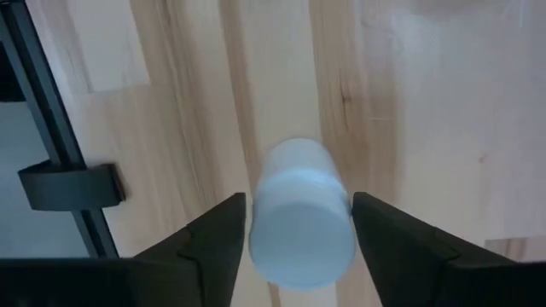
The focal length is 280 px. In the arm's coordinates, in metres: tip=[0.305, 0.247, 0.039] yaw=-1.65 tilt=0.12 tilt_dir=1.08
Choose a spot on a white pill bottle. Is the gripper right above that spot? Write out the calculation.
White pill bottle: pixel (302, 234)
Spot straight below the gripper: (301, 202)
Offset right in the image: about 0.001 m
Offset up in the image: about 0.000 m
Image right, in the arm's axes = (cos(yaw), sin(yaw)) = (cos(-1.65), sin(-1.65)) = (-0.079, -0.997)
Image up, in the arm's axes = (-sin(yaw), cos(yaw)) = (0.997, -0.079)
Move = offset right * image right + offset up * image up = 0.001 * (-0.079, -0.997) + 0.000 * (0.997, -0.079) = (0.000, -0.001) m
Goal = tip + move = (0.305, 0.247) + (0.000, -0.001) = (0.305, 0.246) m
Length of the move = sqrt(0.000^2 + (-0.001)^2) = 0.001 m
Lined up (within 0.02 m)? 0.001 < 0.02, so yes
